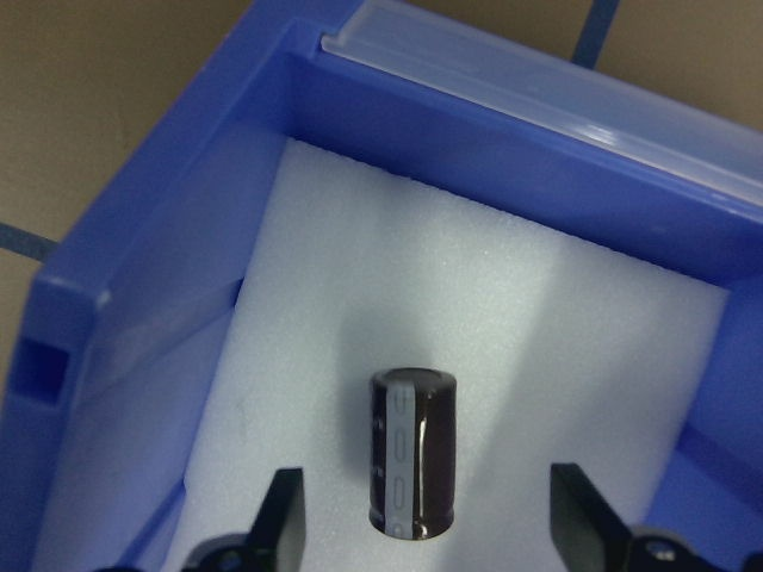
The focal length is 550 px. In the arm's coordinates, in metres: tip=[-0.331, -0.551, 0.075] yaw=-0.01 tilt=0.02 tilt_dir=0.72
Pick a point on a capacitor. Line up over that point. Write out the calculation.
Capacitor: pixel (411, 398)
Spot straight below the gripper: (419, 455)
Error right in the picture ≈ -0.002 m
Error up in the picture ≈ 0.019 m
Picture right, in the arm's axes = (cos(yaw), sin(yaw)) = (cos(-0.01), sin(-0.01)) = (1.000, -0.010)
Picture up, in the arm's axes = (-sin(yaw), cos(yaw)) = (0.010, 1.000)
Move = error right × picture right + error up × picture up = -0.002 × (1.000, -0.010) + 0.019 × (0.010, 1.000) = (-0.002, 0.019) m
New position = tip + move = (-0.331, -0.551) + (-0.002, 0.019) = (-0.333, -0.532) m
Length of the move = √((-0.002)² + 0.019²) = 0.019 m
Lined up already (within 0.02 m)? 0.019 < 0.02, so yes
